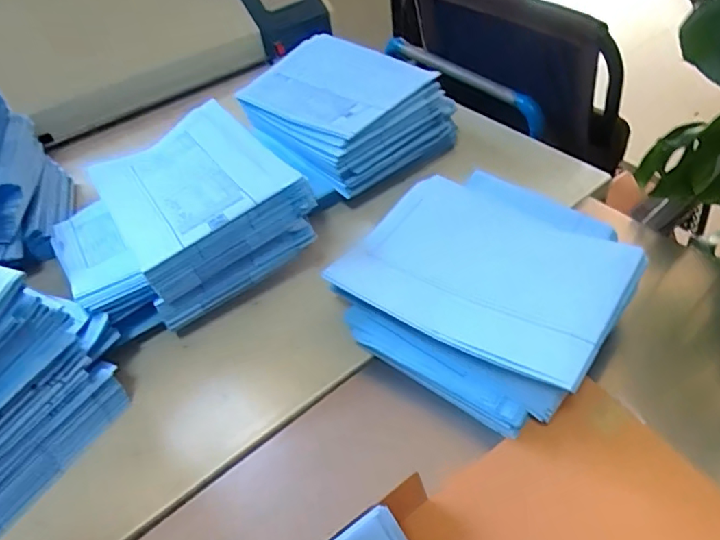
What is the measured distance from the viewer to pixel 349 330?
2.060ft

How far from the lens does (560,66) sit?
90.9 cm

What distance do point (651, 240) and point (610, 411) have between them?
43.7cm

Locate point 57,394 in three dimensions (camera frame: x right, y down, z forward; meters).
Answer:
(-0.301, 0.124, 0.562)

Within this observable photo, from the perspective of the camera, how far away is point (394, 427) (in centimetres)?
63.2

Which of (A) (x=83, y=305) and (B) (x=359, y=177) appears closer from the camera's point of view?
(A) (x=83, y=305)

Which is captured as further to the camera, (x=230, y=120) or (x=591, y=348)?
(x=230, y=120)

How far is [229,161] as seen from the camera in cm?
78.0

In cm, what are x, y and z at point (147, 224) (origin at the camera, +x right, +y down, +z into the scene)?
(-26.9, -5.8, 70.7)

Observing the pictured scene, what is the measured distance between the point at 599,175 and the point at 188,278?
2.111 feet

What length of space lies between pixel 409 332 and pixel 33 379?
0.369 metres

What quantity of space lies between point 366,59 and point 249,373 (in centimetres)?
56.0

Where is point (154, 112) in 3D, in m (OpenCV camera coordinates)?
(-0.407, -0.314, 1.107)

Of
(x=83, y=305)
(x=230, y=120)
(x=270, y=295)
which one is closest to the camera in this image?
(x=83, y=305)

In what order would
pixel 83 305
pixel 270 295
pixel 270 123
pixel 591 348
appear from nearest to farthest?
1. pixel 591 348
2. pixel 83 305
3. pixel 270 295
4. pixel 270 123

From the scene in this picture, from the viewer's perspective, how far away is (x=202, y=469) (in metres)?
0.574

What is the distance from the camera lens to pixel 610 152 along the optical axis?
0.926m

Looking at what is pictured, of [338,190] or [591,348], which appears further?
[338,190]

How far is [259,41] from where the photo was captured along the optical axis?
1.165 m

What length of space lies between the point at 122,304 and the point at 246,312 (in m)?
0.144

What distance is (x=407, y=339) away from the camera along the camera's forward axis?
1.917 feet

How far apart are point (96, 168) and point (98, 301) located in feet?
0.920

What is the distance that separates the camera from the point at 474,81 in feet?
3.328
